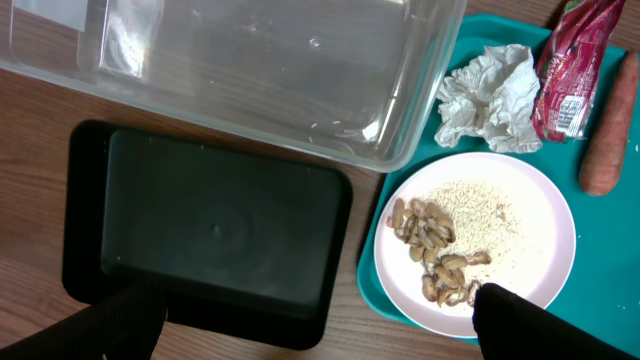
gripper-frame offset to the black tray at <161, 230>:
left 0.173 m, down 0.130 m, forward 0.220 m
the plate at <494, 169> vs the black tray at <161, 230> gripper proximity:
plate
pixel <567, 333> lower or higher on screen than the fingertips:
lower
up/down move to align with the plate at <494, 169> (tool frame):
down 0.051 m
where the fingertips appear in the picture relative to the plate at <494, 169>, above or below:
below
